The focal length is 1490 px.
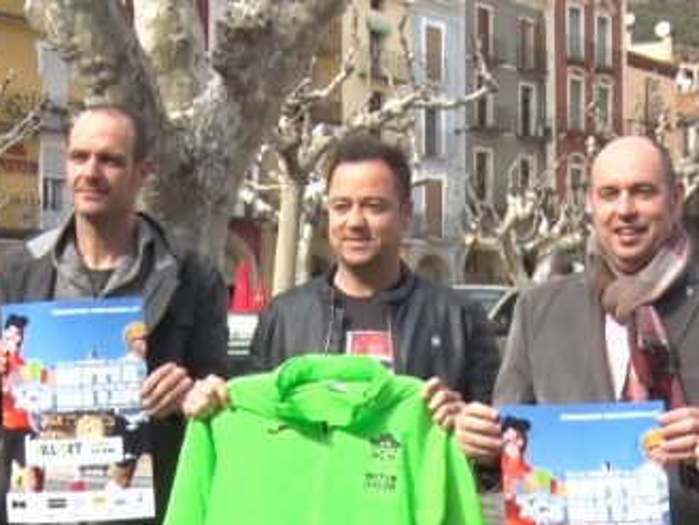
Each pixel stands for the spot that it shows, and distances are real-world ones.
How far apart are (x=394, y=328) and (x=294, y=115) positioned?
16.7 metres

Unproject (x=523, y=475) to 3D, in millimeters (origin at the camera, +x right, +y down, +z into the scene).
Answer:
(390, 477, 3309)

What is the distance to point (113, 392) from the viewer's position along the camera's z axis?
3712 mm

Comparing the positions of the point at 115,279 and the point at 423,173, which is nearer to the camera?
the point at 115,279

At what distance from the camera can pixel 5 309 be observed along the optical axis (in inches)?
149

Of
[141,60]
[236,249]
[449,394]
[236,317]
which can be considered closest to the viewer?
[449,394]

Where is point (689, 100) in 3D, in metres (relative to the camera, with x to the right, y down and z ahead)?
(17.31, -8.27, 75.21)

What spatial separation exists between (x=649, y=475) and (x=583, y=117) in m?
59.3

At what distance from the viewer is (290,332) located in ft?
12.3

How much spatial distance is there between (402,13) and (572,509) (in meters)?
49.2

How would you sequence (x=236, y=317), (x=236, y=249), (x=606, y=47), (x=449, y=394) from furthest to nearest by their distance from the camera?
1. (x=606, y=47)
2. (x=236, y=249)
3. (x=236, y=317)
4. (x=449, y=394)

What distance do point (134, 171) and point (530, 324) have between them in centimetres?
109

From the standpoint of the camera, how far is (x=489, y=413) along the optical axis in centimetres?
335

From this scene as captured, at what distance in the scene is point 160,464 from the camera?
12.5ft

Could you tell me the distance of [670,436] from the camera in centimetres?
315

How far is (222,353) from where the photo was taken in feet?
13.1

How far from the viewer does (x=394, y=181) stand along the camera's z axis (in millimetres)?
3663

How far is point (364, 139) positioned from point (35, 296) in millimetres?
939

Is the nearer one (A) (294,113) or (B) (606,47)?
(A) (294,113)

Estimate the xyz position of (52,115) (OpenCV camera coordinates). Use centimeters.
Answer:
(-823, -405, 4280)

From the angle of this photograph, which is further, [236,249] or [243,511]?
[236,249]

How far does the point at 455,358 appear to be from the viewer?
144 inches

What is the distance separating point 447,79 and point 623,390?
51.6m
